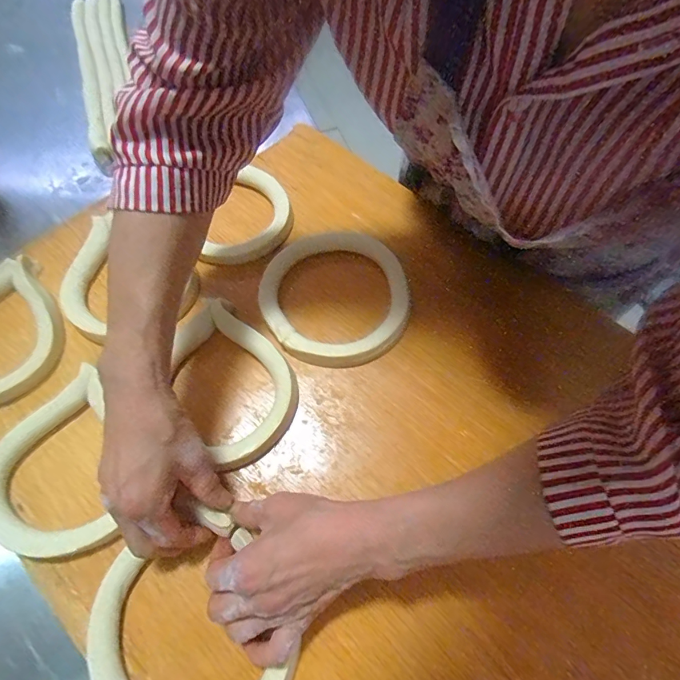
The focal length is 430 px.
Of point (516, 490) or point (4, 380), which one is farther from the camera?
point (4, 380)

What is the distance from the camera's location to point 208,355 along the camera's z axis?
1.434 feet

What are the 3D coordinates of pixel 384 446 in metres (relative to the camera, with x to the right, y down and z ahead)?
(0.042, 0.100, 0.406)

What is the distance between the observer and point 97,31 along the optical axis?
711mm

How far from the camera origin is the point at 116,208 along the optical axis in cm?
30.9

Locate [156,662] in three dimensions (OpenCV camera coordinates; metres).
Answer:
(-0.140, 0.246, 0.329)

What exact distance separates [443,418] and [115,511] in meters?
0.281

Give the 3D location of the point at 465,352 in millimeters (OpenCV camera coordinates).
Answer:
(128, 13, 440)

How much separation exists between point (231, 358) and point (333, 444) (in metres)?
0.134

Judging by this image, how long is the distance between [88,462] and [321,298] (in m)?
0.271

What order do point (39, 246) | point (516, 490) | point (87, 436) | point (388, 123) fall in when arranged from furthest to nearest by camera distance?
point (39, 246) → point (87, 436) → point (388, 123) → point (516, 490)

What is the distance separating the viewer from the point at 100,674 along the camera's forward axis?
0.298m

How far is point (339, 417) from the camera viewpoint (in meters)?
0.417

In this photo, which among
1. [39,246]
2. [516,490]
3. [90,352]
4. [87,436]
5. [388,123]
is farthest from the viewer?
[39,246]

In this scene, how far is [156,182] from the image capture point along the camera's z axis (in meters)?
0.301

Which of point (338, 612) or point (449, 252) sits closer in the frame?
point (338, 612)

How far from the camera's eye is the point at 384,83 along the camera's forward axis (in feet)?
0.923

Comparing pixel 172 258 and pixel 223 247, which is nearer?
pixel 172 258

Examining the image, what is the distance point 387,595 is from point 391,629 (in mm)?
22

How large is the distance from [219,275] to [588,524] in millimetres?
400

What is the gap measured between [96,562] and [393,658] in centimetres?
24.9

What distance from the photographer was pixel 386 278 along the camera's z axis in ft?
1.569

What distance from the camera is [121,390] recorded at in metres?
0.301
